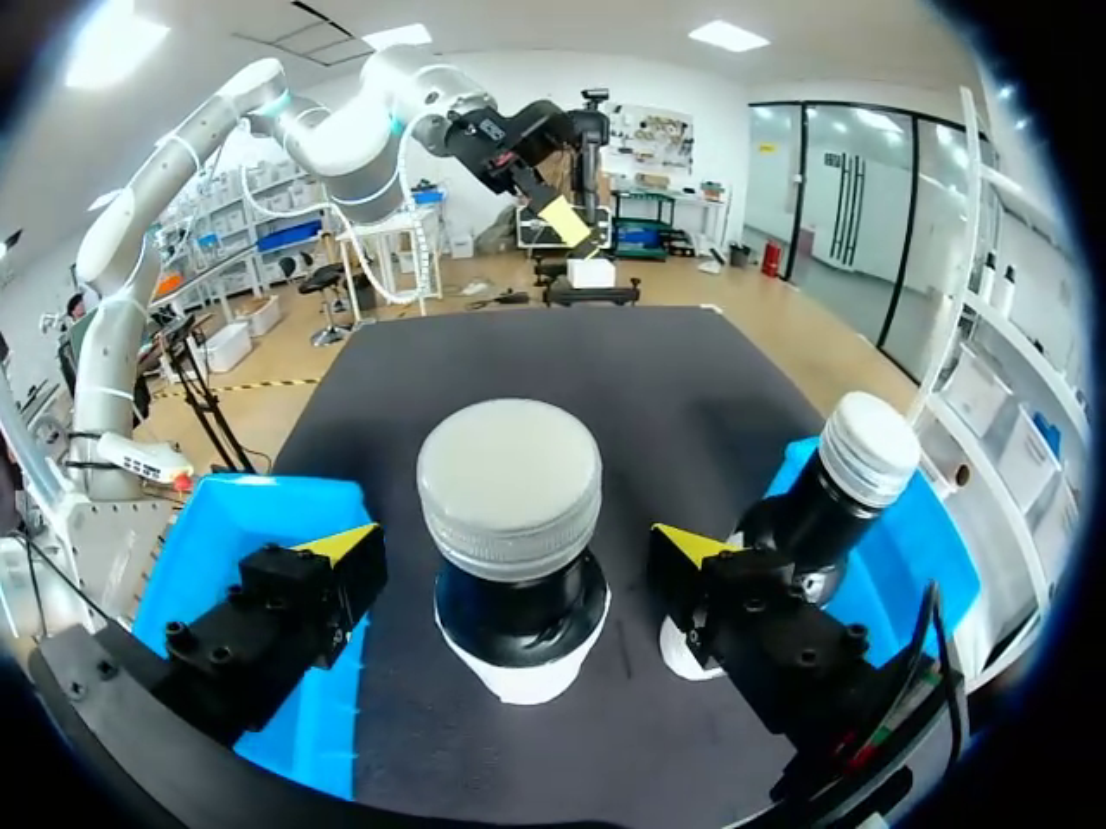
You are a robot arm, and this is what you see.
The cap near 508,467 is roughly 3.6 cm across.
